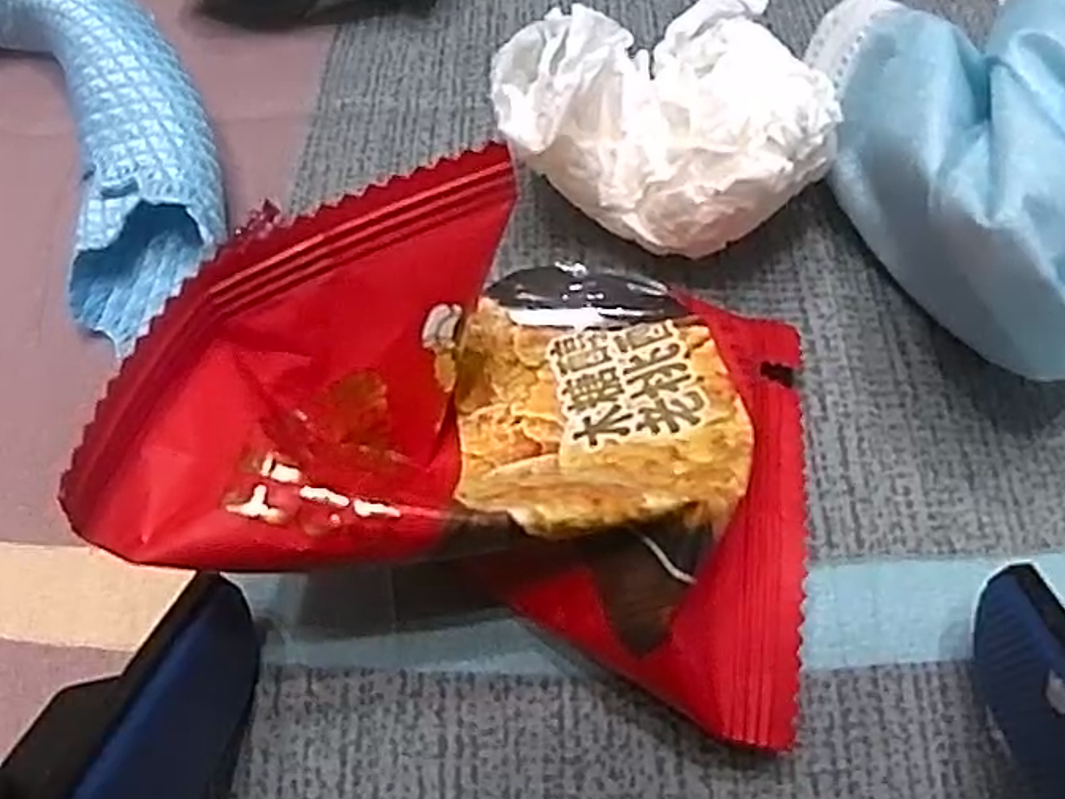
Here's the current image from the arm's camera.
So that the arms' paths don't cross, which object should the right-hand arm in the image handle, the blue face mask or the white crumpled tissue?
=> the blue face mask
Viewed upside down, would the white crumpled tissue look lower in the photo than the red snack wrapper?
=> yes
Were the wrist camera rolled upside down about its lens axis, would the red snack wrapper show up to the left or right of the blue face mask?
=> right
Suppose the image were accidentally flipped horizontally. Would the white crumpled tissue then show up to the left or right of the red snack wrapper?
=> left
